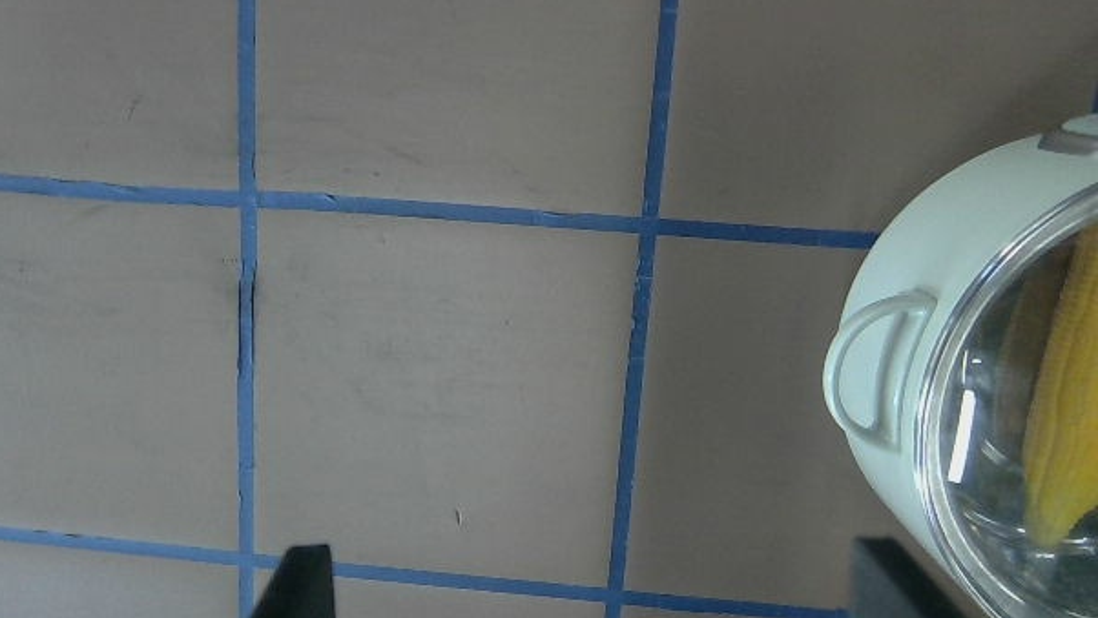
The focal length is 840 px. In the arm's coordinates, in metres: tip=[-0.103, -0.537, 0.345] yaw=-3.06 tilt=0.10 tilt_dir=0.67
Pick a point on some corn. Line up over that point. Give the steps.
Corn: pixel (1058, 451)
Spot straight below the gripper: (590, 260)
Gap right in the image ≈ 0.236 m
Gap up in the image ≈ -0.085 m
Image right, in the arm's axes = (cos(yaw), sin(yaw)) = (cos(-3.06), sin(-3.06)) = (-0.997, -0.082)
Image up, in the arm's axes = (-sin(yaw), cos(yaw)) = (0.082, -0.997)
Move = gap right · image right + gap up · image up = 0.236 · (-0.997, -0.082) + (-0.085) · (0.082, -0.997) = (-0.242, 0.065) m
New position = tip + move = (-0.103, -0.537) + (-0.242, 0.065) = (-0.345, -0.472) m
Length of the move = √((-0.242)² + 0.065²) = 0.251 m
Lined up to begin with (within 0.02 m)? 0.251 ≥ 0.02, so no
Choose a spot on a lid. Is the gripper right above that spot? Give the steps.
Lid: pixel (1007, 447)
Spot straight below the gripper: (590, 260)
Gap right in the image ≈ 0.218 m
Gap up in the image ≈ -0.089 m
Image right, in the arm's axes = (cos(yaw), sin(yaw)) = (cos(-3.06), sin(-3.06)) = (-0.997, -0.082)
Image up, in the arm's axes = (-sin(yaw), cos(yaw)) = (0.082, -0.997)
Move = gap right · image right + gap up · image up = 0.218 · (-0.997, -0.082) + (-0.089) · (0.082, -0.997) = (-0.225, 0.071) m
New position = tip + move = (-0.103, -0.537) + (-0.225, 0.071) = (-0.328, -0.466) m
Length of the move = √((-0.225)² + 0.071²) = 0.236 m
Lined up (within 0.02 m)? 0.236 ≥ 0.02, so no
